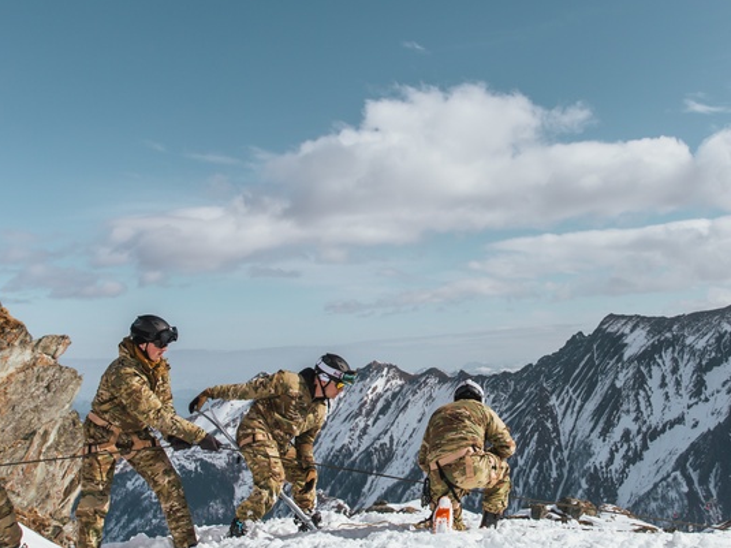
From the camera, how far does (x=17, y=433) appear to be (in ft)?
108

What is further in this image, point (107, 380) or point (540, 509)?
point (540, 509)

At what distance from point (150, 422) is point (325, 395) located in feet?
9.12

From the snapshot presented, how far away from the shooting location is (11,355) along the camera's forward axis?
33546 millimetres

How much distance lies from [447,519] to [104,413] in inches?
178

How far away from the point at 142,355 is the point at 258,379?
7.84ft

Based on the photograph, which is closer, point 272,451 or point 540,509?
point 272,451

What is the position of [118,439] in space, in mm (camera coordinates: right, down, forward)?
(-2927, 2001, 9690)

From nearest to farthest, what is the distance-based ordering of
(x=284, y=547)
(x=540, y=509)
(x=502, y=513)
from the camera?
(x=284, y=547), (x=502, y=513), (x=540, y=509)

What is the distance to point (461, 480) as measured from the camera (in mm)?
10770

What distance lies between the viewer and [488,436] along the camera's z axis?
1144 cm

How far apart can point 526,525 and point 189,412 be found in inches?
225

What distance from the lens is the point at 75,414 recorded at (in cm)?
3033

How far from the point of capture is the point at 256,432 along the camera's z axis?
1073 centimetres

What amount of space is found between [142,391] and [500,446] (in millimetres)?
5261

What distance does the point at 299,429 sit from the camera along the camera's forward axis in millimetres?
11561

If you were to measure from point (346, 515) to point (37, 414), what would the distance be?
23.6m

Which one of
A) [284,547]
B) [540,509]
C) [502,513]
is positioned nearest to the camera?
[284,547]

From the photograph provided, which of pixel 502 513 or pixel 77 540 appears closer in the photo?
pixel 77 540

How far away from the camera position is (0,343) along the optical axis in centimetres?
3354

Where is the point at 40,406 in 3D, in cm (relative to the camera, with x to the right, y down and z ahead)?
(-1335, 556, 3401)

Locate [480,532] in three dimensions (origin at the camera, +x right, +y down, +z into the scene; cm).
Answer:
(151, 338, 979)

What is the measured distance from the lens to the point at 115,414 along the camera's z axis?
965 centimetres
